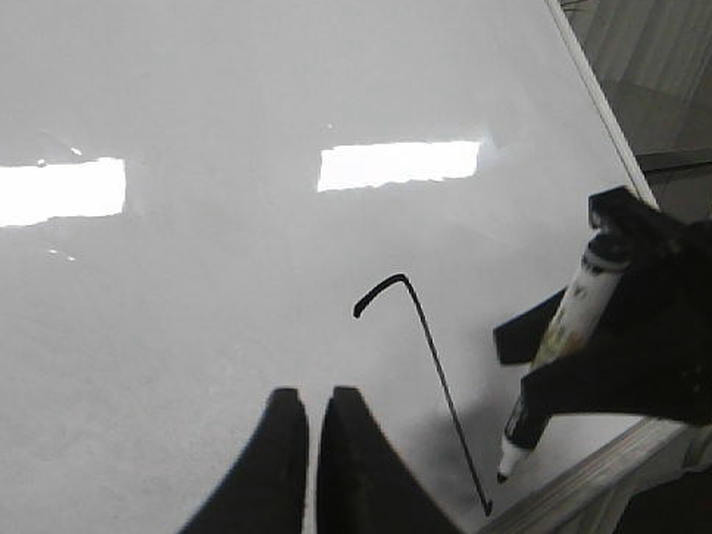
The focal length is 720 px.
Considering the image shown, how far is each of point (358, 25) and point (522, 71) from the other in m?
0.16

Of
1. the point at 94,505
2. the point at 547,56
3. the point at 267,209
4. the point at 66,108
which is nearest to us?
the point at 94,505

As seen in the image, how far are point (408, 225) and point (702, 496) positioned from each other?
765mm

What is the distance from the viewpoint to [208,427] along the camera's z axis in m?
0.28

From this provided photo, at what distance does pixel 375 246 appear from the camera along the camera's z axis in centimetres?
36.8

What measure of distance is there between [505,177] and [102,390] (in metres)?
0.29

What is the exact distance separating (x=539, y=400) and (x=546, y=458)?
117 millimetres

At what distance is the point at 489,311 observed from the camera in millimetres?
407

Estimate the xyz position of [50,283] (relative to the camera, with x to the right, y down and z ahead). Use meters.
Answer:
(-0.111, 0.006, 0.259)

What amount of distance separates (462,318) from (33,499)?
230 millimetres

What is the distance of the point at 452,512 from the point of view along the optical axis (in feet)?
1.12

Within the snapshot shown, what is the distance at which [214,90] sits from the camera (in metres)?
0.33

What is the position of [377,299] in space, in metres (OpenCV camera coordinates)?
(0.010, 0.016, 0.357)

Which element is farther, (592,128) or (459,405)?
(592,128)

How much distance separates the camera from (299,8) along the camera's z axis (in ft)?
1.27

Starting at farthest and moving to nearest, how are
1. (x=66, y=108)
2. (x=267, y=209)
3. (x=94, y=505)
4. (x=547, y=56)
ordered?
1. (x=547, y=56)
2. (x=267, y=209)
3. (x=66, y=108)
4. (x=94, y=505)

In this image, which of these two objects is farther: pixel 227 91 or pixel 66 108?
pixel 227 91

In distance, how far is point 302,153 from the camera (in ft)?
1.17

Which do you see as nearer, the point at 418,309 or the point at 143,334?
the point at 143,334

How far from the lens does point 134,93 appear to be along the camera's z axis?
0.998 ft

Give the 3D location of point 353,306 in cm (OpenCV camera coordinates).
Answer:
(-0.1, 1.9, 34.6)

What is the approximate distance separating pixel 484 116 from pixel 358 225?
0.15 metres

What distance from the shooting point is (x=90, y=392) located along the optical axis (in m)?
0.26
